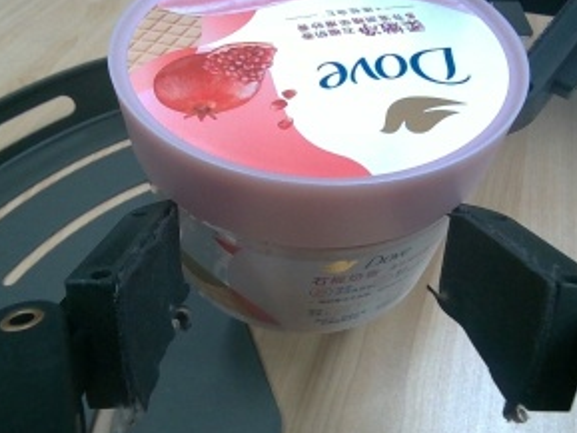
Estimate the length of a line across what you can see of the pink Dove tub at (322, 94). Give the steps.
True size ≈ 6.7 cm
Opposite edges: (136, 154), (492, 154)
Size in the image = 492 − 136 = 356 px
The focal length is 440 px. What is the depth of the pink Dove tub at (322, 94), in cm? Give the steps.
Depth = focal length × true size / size in the image = 440 × 6.7 / 356 = 8.3 cm
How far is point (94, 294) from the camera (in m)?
0.065
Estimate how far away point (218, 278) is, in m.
0.099
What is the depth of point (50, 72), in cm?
31.3
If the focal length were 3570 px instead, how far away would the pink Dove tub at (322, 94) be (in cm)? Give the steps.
Depth = focal length × true size / size in the image = 3570 × 6.7 / 356 = 67.2 cm
